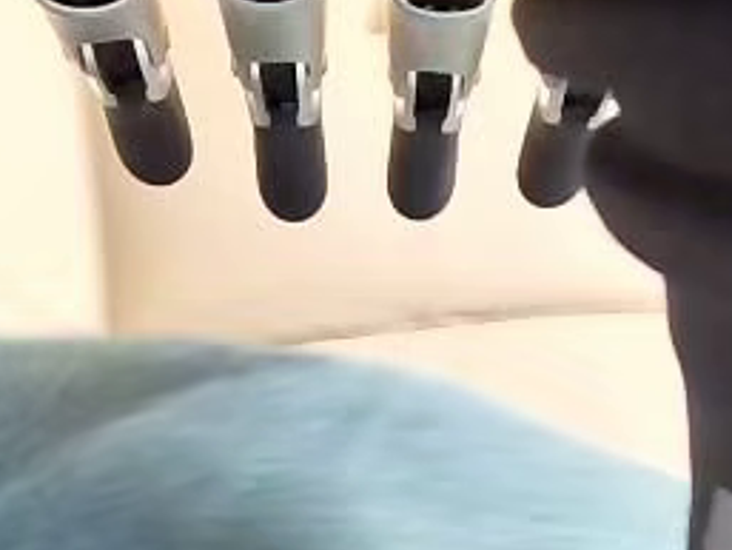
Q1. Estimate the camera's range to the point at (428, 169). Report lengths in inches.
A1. 7.1 inches from the camera.

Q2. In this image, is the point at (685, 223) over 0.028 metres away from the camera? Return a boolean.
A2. true

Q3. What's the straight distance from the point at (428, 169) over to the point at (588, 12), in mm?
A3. approx 122 millimetres

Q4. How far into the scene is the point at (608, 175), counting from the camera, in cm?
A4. About 6.4 centimetres.

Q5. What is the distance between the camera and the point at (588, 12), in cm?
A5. Approximately 6.0 centimetres.

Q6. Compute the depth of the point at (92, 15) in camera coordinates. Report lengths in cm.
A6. The camera is 13.4 centimetres from the point at (92, 15).

